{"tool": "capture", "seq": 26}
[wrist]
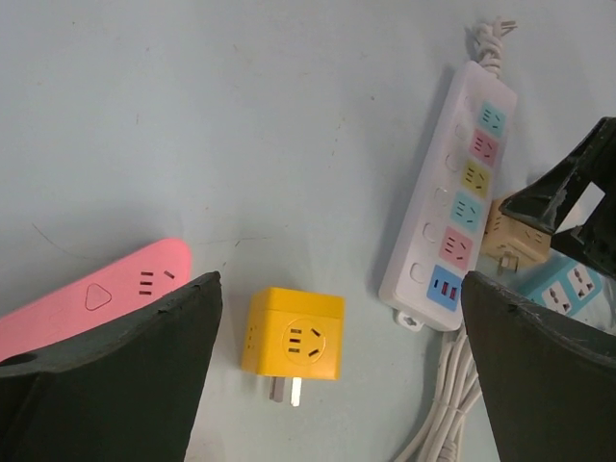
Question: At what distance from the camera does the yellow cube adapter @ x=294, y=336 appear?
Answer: 28.4 cm.

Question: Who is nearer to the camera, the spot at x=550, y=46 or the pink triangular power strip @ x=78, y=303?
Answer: The pink triangular power strip @ x=78, y=303.

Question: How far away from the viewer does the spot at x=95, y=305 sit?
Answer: 26.7 cm.

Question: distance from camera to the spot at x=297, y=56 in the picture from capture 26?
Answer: 41.2 cm.

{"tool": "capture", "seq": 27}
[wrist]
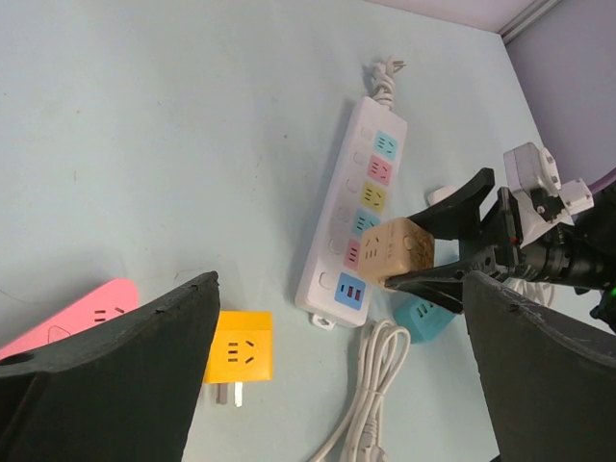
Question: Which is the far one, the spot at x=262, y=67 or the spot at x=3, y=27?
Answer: The spot at x=262, y=67.

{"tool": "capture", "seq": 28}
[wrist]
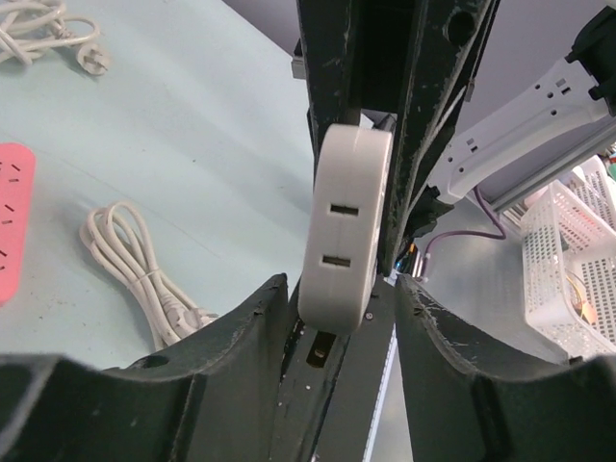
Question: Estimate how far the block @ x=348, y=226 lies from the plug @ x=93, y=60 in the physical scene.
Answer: 51.5 cm.

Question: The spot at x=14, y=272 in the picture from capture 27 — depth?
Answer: 35.2 cm.

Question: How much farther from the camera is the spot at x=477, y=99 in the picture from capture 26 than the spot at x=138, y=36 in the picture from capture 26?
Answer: 8.4 cm.

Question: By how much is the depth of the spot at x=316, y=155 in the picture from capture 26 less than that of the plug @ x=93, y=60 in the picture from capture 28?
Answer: 10.8 cm.

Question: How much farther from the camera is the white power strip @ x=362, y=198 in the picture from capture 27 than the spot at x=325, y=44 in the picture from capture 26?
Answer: 7.1 cm.

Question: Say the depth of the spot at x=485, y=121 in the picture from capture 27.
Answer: 72.2 cm.

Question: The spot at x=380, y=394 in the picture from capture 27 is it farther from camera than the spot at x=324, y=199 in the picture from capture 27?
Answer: No.

